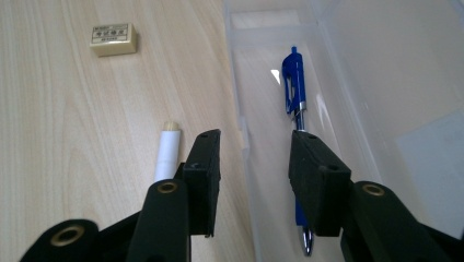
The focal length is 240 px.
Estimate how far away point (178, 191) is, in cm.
6.7
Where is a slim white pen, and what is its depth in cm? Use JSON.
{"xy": [167, 151], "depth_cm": 15.1}
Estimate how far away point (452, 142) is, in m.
0.11
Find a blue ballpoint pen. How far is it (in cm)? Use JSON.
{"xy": [292, 63], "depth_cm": 17.9}
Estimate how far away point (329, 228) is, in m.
0.07
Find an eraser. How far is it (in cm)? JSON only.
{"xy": [113, 40], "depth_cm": 18.4}
